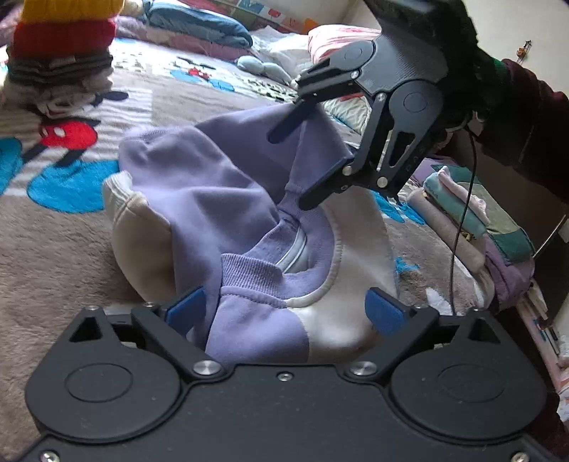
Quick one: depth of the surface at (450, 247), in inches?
Depth: 19.8 inches.
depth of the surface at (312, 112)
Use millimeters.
Depth: 232 millimeters.
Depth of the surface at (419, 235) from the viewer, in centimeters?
The surface at (419, 235) sits about 46.6 centimeters away.
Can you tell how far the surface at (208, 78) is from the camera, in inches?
About 25.1 inches from the camera.
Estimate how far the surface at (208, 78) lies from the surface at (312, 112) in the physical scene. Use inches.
Close to 22.2 inches.
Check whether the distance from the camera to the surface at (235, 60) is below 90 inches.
yes
